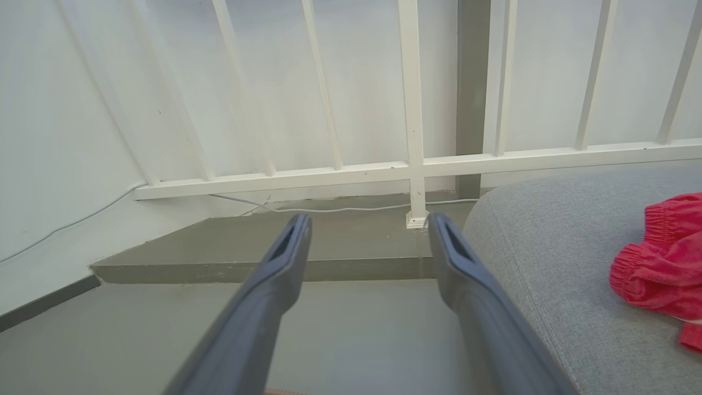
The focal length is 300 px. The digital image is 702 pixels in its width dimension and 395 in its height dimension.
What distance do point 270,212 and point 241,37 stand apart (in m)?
0.55

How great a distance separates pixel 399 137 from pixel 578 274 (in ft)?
2.41

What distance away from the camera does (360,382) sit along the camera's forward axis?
53.7 centimetres

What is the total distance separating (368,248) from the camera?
0.76 m

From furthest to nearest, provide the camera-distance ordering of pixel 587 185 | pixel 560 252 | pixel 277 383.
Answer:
1. pixel 277 383
2. pixel 587 185
3. pixel 560 252

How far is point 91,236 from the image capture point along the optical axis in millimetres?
857

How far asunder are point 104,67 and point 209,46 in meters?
0.28

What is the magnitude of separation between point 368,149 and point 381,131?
7.4 centimetres

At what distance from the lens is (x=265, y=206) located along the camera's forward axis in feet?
3.46

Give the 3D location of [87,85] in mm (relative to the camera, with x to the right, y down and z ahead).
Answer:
(-677, -288, 737)

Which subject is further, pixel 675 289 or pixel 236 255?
pixel 236 255

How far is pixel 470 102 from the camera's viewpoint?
80.8cm

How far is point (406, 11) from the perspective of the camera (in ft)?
1.88

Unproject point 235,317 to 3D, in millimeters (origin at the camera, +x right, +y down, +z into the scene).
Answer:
(-26, 28, 67)

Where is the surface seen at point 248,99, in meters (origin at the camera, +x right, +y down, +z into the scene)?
(-0.246, -0.237, 0.709)

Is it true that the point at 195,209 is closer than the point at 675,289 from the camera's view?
No

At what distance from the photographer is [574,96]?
2.600 ft

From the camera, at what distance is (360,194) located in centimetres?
102.8

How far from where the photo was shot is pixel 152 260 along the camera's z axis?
86.1 cm

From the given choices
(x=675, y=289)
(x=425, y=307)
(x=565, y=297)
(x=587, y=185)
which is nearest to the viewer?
(x=675, y=289)

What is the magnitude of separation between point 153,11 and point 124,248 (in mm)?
703

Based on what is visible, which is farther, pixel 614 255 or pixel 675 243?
pixel 614 255

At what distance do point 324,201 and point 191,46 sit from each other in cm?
61.8
